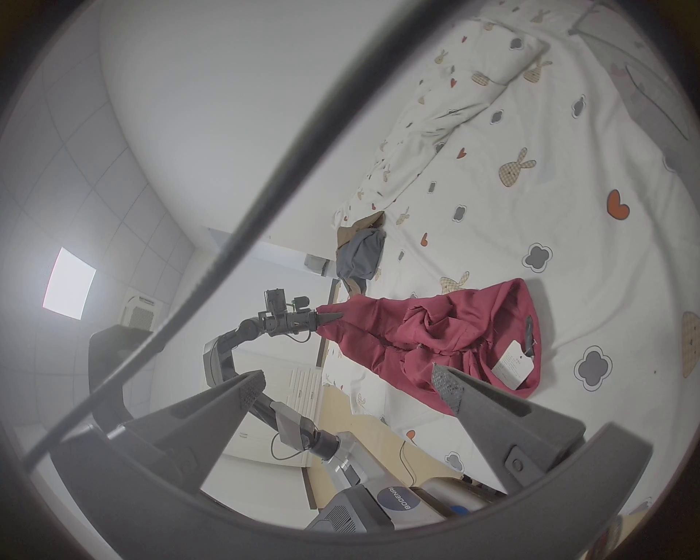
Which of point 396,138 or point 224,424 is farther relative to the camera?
point 396,138

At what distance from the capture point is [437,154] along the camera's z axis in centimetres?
53.5

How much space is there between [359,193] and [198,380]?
3.45m

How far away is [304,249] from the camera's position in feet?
8.36

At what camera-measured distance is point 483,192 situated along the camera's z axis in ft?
1.07

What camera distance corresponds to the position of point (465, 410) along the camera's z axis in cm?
6.3

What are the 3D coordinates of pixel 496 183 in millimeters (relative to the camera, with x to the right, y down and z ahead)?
(296, -196, 296)

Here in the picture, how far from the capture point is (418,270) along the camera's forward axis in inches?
20.36

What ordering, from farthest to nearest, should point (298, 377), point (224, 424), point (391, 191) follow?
point (298, 377) → point (391, 191) → point (224, 424)

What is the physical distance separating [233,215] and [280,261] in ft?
5.08

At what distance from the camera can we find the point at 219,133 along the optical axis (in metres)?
1.03

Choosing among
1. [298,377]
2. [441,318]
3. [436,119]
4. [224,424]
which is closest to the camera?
[224,424]

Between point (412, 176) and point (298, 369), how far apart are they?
2854 mm

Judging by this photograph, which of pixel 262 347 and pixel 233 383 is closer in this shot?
pixel 233 383

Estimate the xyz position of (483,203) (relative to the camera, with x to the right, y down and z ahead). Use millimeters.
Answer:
(279, -159, 325)

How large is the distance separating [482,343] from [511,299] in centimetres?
8.0

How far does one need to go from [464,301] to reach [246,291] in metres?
3.54

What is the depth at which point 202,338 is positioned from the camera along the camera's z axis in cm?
260.6

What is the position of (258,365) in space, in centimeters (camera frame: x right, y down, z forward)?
(-140.2, 130.3, 260.2)

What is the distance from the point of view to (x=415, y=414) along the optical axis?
35.7cm

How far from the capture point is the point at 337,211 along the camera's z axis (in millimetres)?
1609

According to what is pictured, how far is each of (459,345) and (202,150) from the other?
2.10 m

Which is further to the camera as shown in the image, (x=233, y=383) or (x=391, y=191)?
(x=391, y=191)
